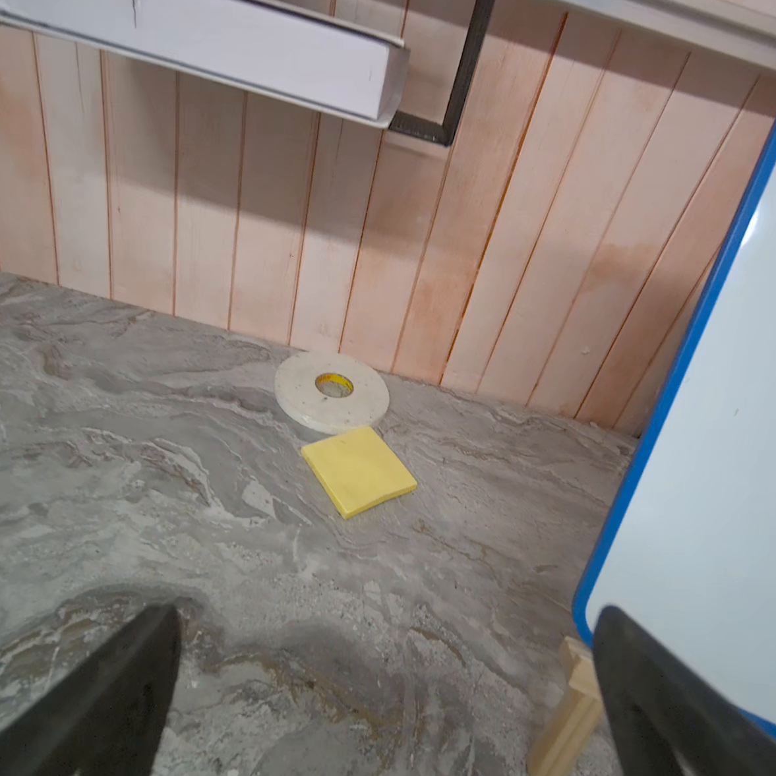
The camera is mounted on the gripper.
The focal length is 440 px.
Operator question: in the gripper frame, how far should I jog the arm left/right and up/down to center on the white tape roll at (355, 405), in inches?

Left by 1.4in, down by 5.8in.

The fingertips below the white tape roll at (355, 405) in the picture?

Yes.

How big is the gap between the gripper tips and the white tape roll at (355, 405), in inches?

14.7in.

